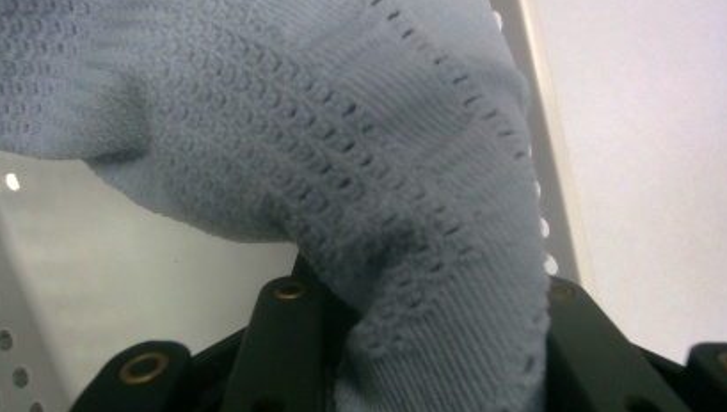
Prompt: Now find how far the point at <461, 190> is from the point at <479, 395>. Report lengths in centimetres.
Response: about 3.4 centimetres

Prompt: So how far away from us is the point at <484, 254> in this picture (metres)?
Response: about 0.065 metres

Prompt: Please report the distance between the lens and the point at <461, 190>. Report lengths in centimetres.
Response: about 6.7 centimetres

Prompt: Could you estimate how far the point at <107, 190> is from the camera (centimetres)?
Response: about 16.6 centimetres

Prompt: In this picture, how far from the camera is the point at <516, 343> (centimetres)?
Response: about 6.3 centimetres

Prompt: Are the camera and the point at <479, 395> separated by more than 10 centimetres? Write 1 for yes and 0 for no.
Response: 0

